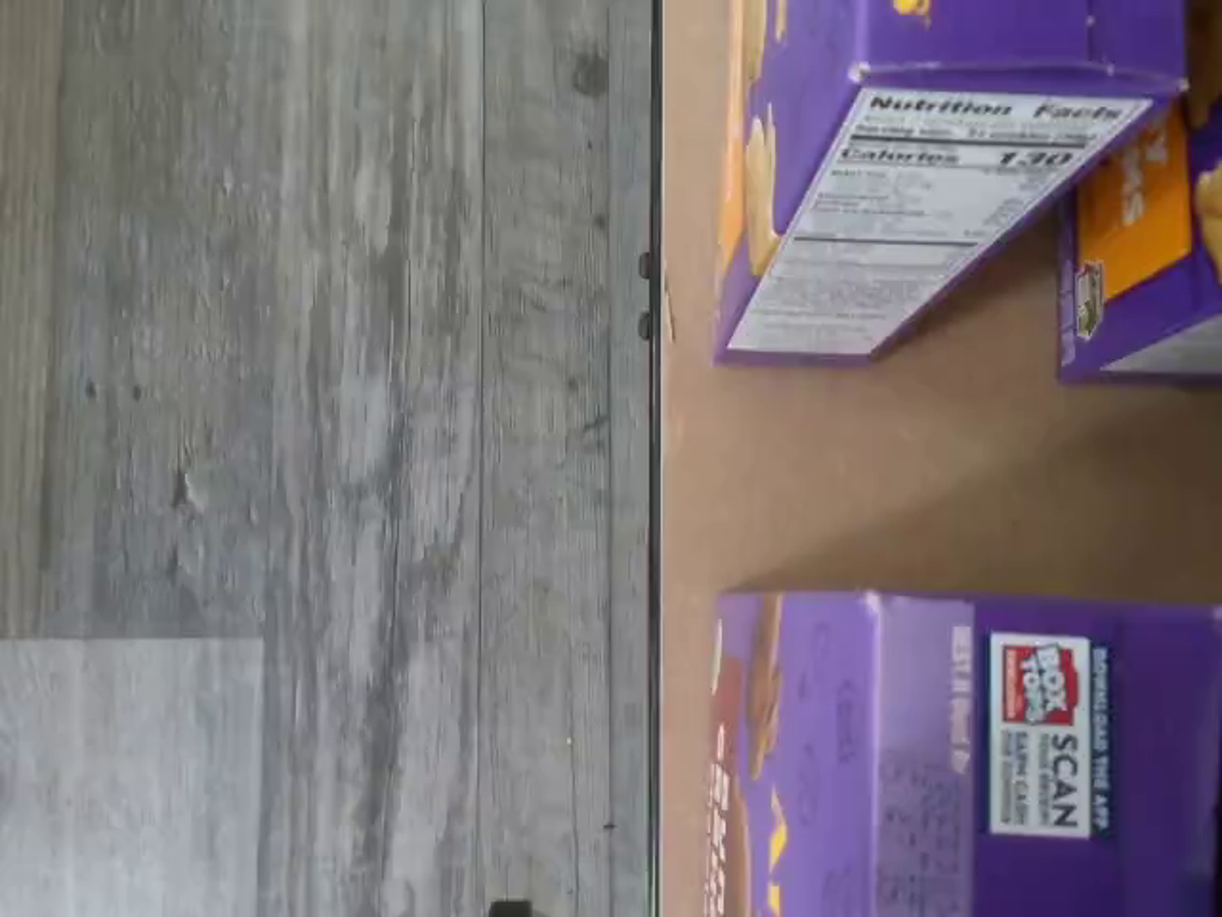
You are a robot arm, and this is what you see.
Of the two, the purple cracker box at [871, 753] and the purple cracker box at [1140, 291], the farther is the purple cracker box at [1140, 291].
